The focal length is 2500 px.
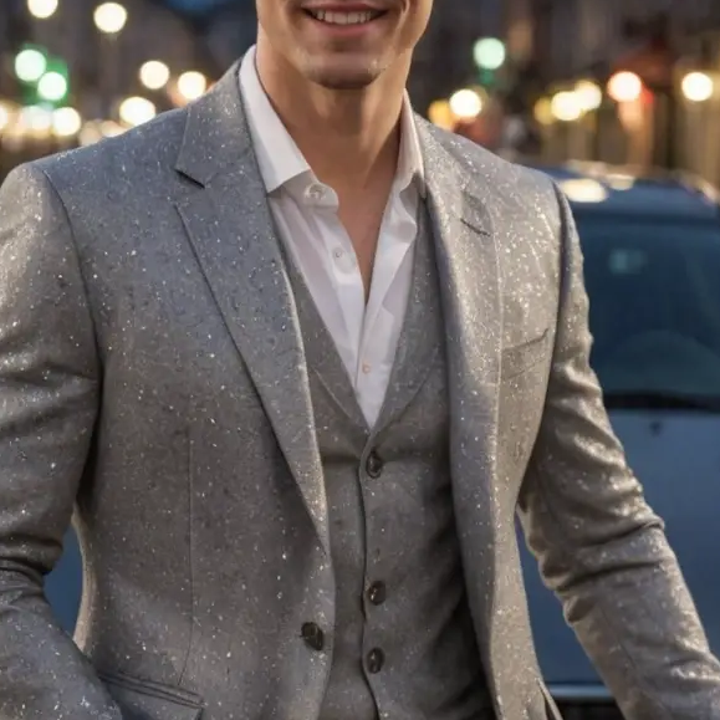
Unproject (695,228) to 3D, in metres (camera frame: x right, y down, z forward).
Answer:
(0.98, -0.38, 7.34)

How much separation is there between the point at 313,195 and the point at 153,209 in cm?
19

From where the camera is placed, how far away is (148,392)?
244 cm

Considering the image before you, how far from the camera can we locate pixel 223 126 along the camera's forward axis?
2623 millimetres

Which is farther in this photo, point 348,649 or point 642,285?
point 642,285

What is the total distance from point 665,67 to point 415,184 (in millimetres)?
37318

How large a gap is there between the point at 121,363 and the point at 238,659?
1.03ft

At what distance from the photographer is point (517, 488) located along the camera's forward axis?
105 inches

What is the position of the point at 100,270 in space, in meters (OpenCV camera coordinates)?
(-0.26, -0.09, 2.45)

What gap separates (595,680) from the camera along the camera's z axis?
5.09 metres

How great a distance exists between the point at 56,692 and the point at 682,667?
0.74 metres

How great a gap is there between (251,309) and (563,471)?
0.49 meters

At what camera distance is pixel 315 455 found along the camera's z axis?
7.98 ft

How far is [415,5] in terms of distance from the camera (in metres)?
2.58

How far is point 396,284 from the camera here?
262 centimetres

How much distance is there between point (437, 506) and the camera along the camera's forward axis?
101 inches

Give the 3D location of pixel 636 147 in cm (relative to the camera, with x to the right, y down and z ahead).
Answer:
(794, -612, 7252)

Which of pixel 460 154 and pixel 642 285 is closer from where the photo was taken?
pixel 460 154

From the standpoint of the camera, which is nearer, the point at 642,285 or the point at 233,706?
the point at 233,706

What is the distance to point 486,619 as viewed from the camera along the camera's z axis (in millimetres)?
2565

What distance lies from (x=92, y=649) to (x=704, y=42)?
1922 inches
